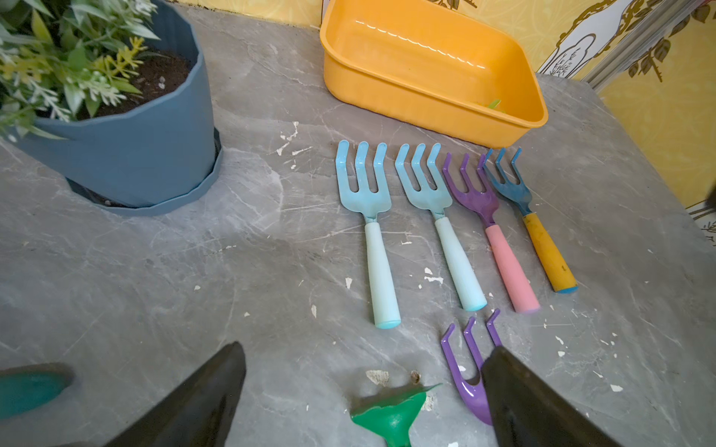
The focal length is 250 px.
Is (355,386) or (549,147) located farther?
(549,147)

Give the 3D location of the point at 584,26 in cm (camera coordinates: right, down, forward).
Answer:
(50.8, -41.4, 54.8)

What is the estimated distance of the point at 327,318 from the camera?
24.5cm

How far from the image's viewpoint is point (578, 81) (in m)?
0.627

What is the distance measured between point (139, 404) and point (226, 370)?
0.568 feet

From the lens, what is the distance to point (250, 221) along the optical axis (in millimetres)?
267

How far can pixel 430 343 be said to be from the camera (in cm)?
25.9

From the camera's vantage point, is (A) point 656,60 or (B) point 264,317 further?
(A) point 656,60

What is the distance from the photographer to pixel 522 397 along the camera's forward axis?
7.4cm

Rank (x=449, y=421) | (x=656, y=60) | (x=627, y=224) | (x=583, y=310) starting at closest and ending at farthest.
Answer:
1. (x=449, y=421)
2. (x=583, y=310)
3. (x=627, y=224)
4. (x=656, y=60)

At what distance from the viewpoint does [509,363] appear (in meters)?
0.082

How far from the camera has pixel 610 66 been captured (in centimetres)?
62.1

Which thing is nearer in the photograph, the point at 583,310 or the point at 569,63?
the point at 583,310

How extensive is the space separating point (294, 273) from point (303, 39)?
38.1 centimetres

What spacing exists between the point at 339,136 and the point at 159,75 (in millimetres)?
200

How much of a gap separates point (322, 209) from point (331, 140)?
103mm

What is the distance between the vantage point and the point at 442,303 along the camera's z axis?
28.0 centimetres

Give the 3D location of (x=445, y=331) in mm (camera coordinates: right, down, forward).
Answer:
(93, 107, 268)

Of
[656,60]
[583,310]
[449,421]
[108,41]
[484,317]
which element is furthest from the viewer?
[656,60]

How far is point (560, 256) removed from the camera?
323mm

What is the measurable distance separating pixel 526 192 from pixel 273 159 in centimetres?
37.3

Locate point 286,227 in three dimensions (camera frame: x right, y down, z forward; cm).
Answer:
(-7.7, 0.4, 27.3)

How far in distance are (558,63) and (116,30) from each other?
84.6 cm
